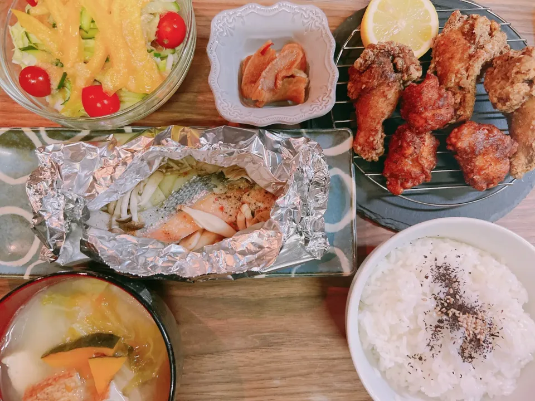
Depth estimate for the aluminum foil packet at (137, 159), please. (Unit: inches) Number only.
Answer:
11.5
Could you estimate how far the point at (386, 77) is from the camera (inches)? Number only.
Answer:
12.0
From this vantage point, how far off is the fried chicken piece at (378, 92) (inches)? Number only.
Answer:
12.1
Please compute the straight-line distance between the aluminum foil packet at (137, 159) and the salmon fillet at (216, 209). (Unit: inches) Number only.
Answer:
2.5
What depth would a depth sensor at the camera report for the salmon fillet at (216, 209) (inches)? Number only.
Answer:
12.4
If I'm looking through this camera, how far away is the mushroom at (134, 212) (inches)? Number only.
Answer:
12.2
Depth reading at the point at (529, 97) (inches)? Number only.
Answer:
12.0
